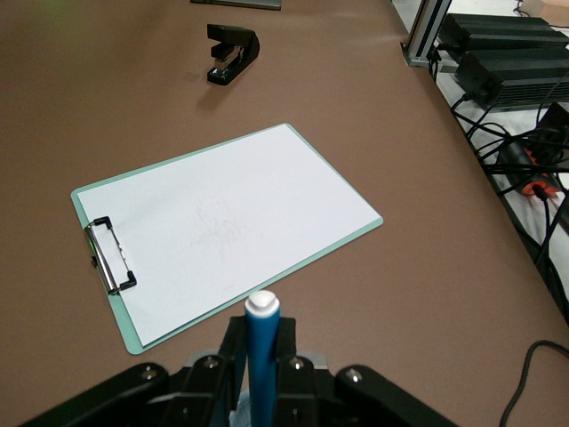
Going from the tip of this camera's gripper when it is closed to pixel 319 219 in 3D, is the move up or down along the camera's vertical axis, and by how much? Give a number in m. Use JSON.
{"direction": "up", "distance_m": 0.055}

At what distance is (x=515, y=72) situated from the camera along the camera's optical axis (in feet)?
2.019

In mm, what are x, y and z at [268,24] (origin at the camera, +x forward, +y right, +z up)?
(755, -39, 421)

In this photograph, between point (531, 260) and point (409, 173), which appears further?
point (409, 173)

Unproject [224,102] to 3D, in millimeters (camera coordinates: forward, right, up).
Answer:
(548, -99, 179)

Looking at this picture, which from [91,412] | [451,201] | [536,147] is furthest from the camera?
[536,147]

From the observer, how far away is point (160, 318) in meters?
0.316

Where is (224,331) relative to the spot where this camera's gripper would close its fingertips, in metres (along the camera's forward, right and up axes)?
(0.154, -0.047, -0.048)

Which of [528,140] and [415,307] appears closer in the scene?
[415,307]

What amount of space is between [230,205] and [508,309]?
329 mm

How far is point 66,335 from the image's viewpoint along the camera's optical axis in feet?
0.985

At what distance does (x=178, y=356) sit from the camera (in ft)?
0.983

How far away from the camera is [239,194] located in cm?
42.6

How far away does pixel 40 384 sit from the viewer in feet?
0.902

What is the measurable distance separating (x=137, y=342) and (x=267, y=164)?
0.267 metres

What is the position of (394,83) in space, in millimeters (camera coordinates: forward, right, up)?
(649, 204, 250)

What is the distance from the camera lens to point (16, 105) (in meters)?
0.493

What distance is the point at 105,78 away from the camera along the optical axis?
55.9 centimetres

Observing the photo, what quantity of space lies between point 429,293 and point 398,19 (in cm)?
76.9

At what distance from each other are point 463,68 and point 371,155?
34.8 cm

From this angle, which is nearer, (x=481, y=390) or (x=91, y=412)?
(x=91, y=412)

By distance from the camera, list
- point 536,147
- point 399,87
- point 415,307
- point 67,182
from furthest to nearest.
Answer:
point 399,87
point 536,147
point 67,182
point 415,307

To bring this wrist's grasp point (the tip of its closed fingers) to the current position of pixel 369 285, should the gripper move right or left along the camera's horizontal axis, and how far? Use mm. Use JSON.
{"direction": "right", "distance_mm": 99}

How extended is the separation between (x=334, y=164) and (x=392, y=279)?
7.31 inches

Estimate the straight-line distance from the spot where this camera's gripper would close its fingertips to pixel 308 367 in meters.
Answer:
0.052

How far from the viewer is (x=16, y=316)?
30.7cm

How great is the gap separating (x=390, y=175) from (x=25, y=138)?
496 mm
